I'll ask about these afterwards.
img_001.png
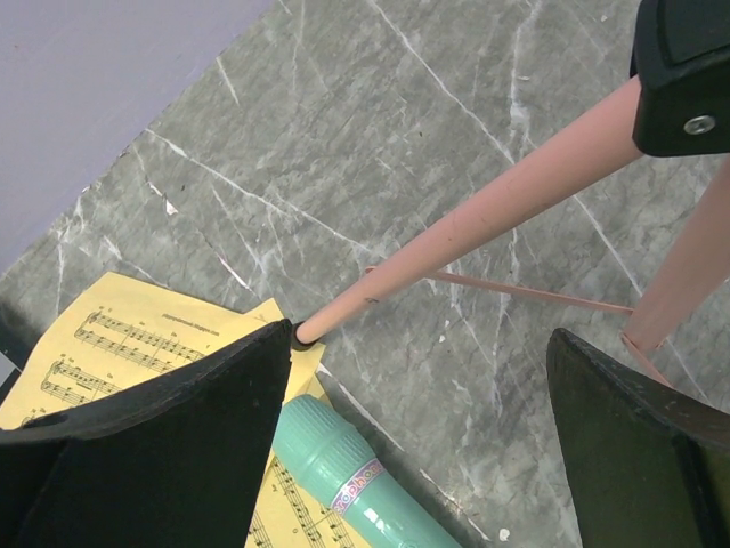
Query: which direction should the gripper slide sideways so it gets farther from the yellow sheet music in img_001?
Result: right
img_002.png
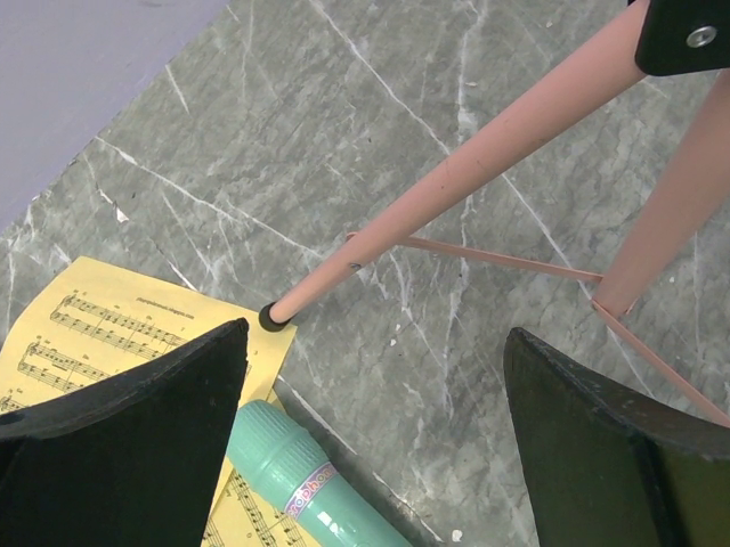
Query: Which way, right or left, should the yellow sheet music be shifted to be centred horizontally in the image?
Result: right
